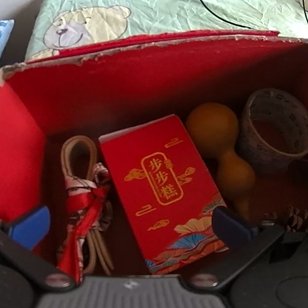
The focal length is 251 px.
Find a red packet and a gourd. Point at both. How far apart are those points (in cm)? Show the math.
Red packet: at (163, 184), depth ≈ 21.0 cm
Gourd: at (222, 141), depth ≈ 22.9 cm
Gap across the image ≈ 7.0 cm
Depth gap = 22.9 − 21.0 = 1.9 cm
Total distance = √(gap across the image² + depth gap²) = √(7.0² + 1.9²) = 7.3 cm
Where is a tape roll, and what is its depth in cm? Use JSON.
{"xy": [277, 131], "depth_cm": 26.4}
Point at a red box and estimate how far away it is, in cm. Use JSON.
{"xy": [17, 138], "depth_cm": 19.2}
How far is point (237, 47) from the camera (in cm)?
18.4
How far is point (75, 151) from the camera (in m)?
0.248
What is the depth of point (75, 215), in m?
0.197
